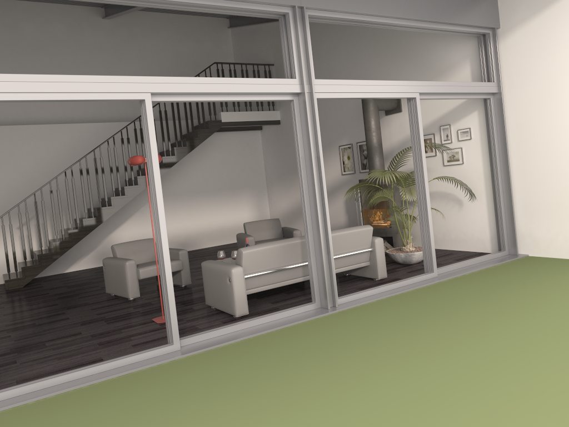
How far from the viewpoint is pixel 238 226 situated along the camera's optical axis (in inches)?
472

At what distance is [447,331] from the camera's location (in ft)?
13.1

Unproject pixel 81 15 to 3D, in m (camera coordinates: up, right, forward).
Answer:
(4.07, -4.62, 11.22)

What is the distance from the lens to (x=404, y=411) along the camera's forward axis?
2767 millimetres

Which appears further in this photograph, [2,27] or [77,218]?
[2,27]

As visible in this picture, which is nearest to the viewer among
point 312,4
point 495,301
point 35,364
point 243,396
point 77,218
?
point 243,396

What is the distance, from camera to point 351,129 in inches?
371

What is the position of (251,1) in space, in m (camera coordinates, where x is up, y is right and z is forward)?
(1.82, -0.31, 4.64)

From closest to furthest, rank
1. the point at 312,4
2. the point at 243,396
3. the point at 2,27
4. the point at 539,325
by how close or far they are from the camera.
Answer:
the point at 243,396 < the point at 539,325 < the point at 312,4 < the point at 2,27

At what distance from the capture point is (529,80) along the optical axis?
632 cm

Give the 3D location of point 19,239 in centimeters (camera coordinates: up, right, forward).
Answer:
(-87, -513, 954)

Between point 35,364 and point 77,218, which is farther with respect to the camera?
point 77,218

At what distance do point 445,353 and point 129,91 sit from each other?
3183mm

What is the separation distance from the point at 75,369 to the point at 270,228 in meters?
4.99

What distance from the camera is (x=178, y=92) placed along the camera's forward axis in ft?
14.0

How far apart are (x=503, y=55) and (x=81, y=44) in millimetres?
8976

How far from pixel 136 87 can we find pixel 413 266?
4418 millimetres

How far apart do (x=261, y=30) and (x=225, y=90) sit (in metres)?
7.89

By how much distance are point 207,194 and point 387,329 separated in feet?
26.1

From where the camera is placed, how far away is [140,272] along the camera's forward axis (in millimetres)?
6547

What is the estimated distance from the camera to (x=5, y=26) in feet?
34.2

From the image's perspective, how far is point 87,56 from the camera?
1126 centimetres

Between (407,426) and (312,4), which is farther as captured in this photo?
(312,4)
